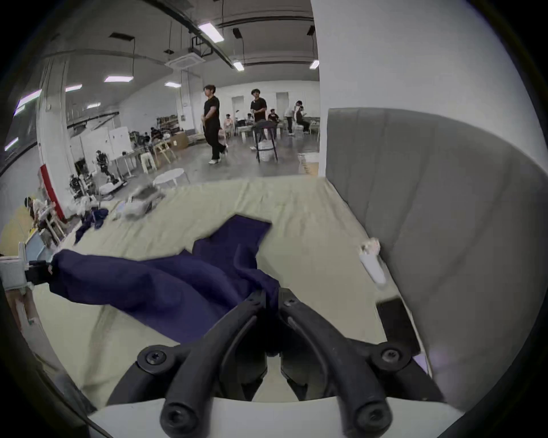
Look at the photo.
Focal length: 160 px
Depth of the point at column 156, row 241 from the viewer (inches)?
roughly 18.7 inches
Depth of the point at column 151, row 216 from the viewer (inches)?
roughly 24.4 inches
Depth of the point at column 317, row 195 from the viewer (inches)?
roughly 26.7 inches
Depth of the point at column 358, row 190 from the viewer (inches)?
roughly 19.3 inches
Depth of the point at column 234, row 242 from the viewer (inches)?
roughly 18.2 inches
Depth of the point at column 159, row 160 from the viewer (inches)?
roughly 147.5 inches
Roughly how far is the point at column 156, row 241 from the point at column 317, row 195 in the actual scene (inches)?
roughly 26.0 inches
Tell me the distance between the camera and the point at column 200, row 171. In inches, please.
roughly 111.9 inches
